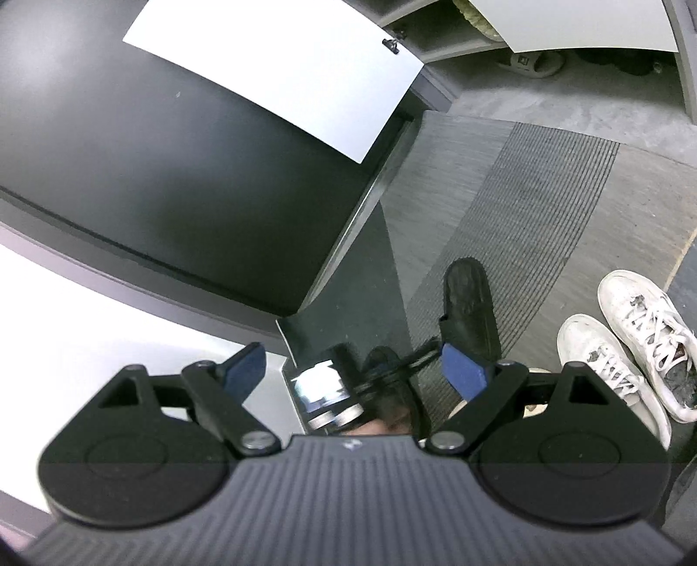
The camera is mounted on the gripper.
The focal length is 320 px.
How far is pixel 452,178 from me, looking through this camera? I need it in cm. 79.5cm
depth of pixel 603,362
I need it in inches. 12.9in
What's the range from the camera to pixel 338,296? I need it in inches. 40.4in
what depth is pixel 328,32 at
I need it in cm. 65.7cm
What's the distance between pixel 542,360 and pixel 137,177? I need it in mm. 1144mm
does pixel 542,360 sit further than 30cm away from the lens yes
